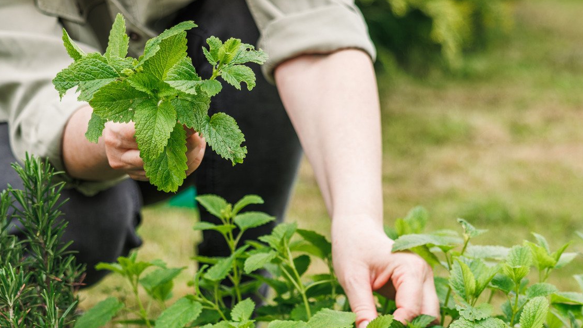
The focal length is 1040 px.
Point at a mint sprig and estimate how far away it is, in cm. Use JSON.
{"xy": [161, 95], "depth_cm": 94.2}
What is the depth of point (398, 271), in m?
1.161
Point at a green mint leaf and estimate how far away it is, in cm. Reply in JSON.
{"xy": [170, 163], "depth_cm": 95.1}
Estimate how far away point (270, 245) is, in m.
1.185
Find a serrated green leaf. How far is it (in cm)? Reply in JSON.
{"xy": [85, 76], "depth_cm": 92.5}
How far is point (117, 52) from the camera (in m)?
0.969
